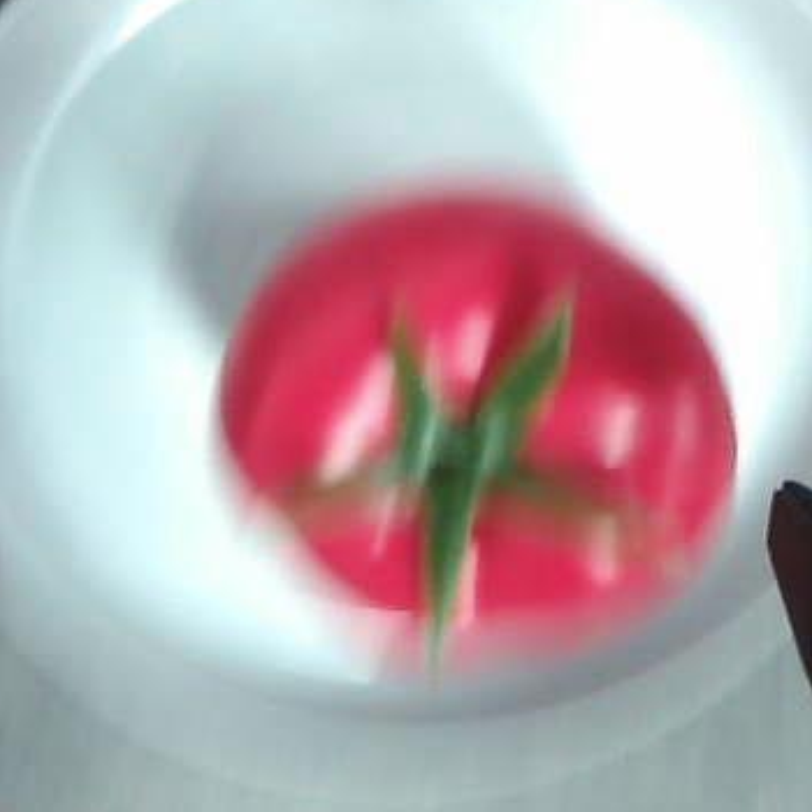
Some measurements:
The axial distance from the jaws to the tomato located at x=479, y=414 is 30 mm.
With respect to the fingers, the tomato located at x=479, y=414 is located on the right.
